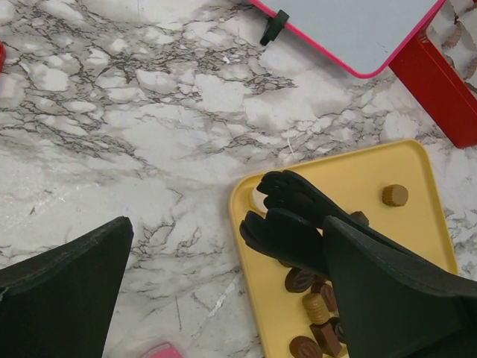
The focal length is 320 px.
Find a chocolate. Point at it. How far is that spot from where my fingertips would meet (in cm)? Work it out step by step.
Where the fingertips would meet: at (225, 224), depth ≈ 14.9 cm
Chocolate: at (300, 279), depth ≈ 34.1 cm
Ahead = object depth - fingertip depth = 34.1 - 14.9 = 19.2 cm
Right of the fingertips ≈ 7.0 cm
Down from the fingertips ≈ 8.3 cm
Straight-line distance = √(ahead² + right² + down²) = √(19.2² + 7.0² + 8.3²) = 22.1 cm
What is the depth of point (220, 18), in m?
0.36
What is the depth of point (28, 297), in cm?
7.5
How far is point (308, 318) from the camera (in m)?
0.35
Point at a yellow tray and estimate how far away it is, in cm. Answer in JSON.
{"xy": [351, 175], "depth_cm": 40.2}
